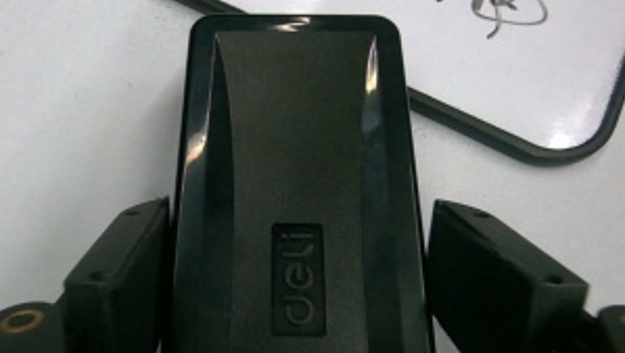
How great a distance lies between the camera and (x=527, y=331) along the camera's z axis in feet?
0.216

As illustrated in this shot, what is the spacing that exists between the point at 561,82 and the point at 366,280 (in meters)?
0.099

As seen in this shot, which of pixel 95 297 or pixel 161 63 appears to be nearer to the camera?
pixel 95 297

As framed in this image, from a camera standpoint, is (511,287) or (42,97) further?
(42,97)

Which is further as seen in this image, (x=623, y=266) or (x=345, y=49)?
(x=623, y=266)

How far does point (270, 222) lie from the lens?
79 millimetres

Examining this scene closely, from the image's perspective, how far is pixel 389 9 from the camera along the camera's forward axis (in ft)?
0.479

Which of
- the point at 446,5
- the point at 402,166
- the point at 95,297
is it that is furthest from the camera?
the point at 446,5

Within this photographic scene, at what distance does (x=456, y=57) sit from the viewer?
0.461ft

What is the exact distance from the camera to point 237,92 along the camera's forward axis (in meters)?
0.086

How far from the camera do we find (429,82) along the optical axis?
136 mm

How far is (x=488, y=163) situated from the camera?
0.130 metres

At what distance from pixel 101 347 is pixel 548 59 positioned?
5.57 inches

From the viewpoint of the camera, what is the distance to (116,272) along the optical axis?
0.204 ft

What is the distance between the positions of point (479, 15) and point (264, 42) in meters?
0.086

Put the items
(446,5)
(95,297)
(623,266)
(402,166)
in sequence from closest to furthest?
(95,297) < (402,166) < (623,266) < (446,5)

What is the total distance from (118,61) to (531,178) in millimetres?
123

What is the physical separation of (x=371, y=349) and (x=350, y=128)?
0.129ft

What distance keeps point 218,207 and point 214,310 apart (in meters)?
0.018

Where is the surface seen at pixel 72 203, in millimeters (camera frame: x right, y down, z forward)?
(-65, 7, 116)

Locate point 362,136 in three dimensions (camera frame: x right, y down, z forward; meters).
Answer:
(0.009, -0.007, 0.086)

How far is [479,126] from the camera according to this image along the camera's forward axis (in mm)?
132

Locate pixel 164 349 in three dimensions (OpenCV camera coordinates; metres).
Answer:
(-0.024, 0.029, 0.071)
